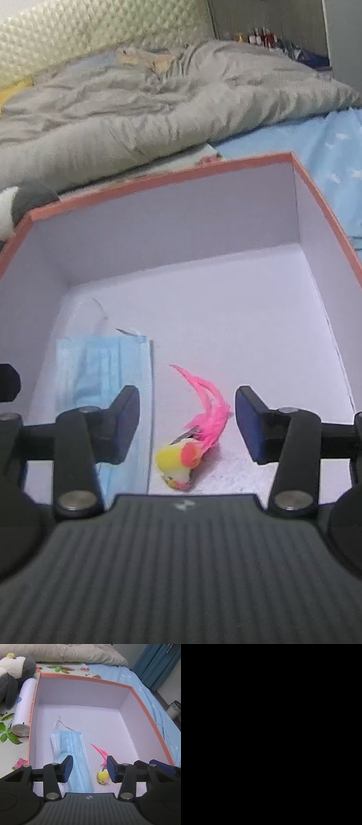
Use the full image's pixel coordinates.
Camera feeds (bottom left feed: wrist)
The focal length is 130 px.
[INFO] the box seen at (144, 704) vs point (161, 790) closest: Point (161, 790)
[INFO] the white can seen at (24, 707) depth estimate: 11.4 in
[INFO] point (97, 736) depth from viewpoint: 14.8 in
[INFO] more distant of point (167, 683) / point (104, 731): Point (167, 683)
[INFO] distance camera to point (75, 719): 15.2 in
[INFO] the white can seen at (24, 707) / point (104, 731) distance: 9.6 in
[INFO] camera depth of point (9, 754): 10.4 in
